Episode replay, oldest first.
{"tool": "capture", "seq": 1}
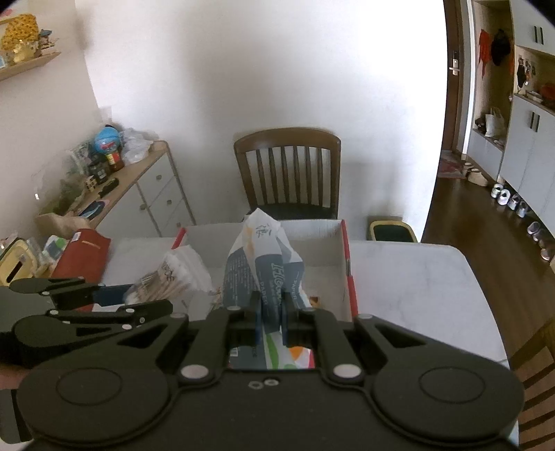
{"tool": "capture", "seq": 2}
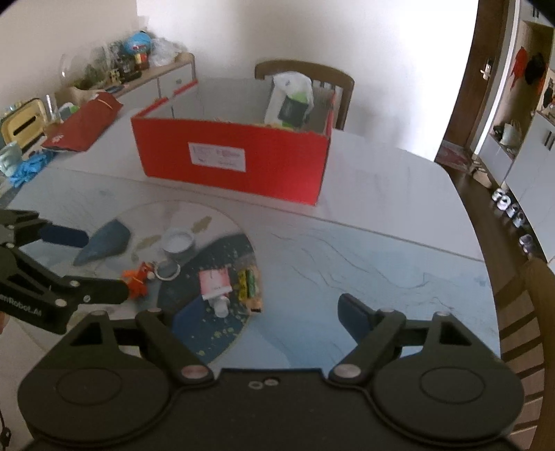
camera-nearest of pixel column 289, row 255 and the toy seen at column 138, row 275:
toy seen at column 138, row 275
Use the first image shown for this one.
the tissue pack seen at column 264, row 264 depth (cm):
13.5
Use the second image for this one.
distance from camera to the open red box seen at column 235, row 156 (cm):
31.2
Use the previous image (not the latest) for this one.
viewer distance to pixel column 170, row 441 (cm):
3.3
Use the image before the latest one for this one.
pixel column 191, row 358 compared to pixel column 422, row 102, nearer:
pixel column 191, row 358
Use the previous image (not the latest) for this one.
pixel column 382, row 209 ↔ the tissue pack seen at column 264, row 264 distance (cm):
124.7
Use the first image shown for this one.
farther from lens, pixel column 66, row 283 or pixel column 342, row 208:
pixel column 342, row 208
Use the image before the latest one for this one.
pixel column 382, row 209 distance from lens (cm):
123.8
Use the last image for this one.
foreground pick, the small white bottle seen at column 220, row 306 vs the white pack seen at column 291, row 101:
small white bottle
